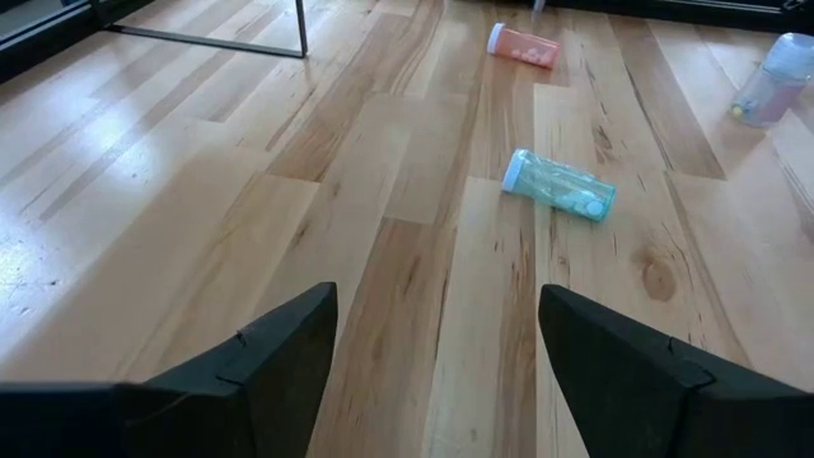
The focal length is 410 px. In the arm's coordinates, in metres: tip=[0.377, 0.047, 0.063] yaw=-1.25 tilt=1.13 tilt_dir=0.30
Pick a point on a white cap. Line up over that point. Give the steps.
White cap: at (790, 59)
Where the gripper would land: (427, 417)
Error right in the picture ≈ 0.263 m
Error up in the picture ≈ 0.231 m
Picture right, in the arm's axes = (cos(yaw), sin(yaw)) = (cos(-1.25), sin(-1.25)) = (0.315, -0.949)
Picture up, in the arm's axes = (-sin(yaw), cos(yaw)) = (0.949, 0.315)
Move = error right × picture right + error up × picture up = 0.263 × (0.315, -0.949) + 0.231 × (0.949, 0.315) = (0.302, -0.177) m
Target = tip + move = (0.377, 0.047) + (0.302, -0.177) = (0.679, -0.130) m
Length of the move = √(0.302² + (-0.177)²) = 0.350 m
Lined up before moving (within 0.02 m)? 0.350 ≥ 0.02, so no
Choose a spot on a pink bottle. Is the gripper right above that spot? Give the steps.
Pink bottle: at (515, 45)
Where the gripper would land: (427, 417)
Error right in the picture ≈ 0.090 m
Error up in the picture ≈ 0.328 m
Picture right, in the arm's axes = (cos(yaw), sin(yaw)) = (cos(-1.25), sin(-1.25)) = (0.315, -0.949)
Picture up, in the arm's axes = (-sin(yaw), cos(yaw)) = (0.949, 0.315)
Move = error right × picture right + error up × picture up = 0.090 × (0.315, -0.949) + 0.328 × (0.949, 0.315) = (0.340, 0.018) m
Target = tip + move = (0.377, 0.047) + (0.340, 0.018) = (0.717, 0.065) m
Length of the move = √(0.340² + 0.018²) = 0.340 m
Lined up (within 0.02 m)? 0.340 ≥ 0.02, so no
